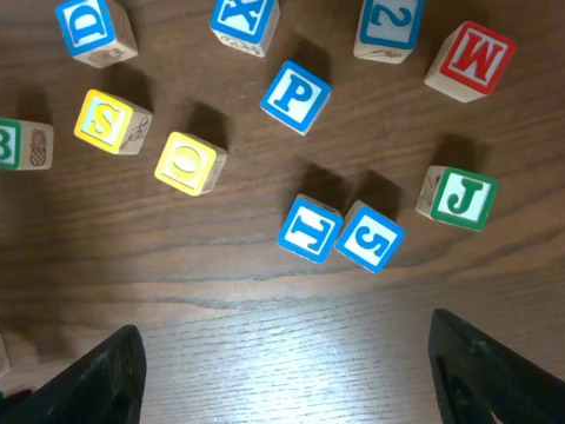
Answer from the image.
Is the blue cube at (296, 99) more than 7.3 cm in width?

no

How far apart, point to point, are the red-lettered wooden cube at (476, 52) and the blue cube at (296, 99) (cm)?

9.7 cm

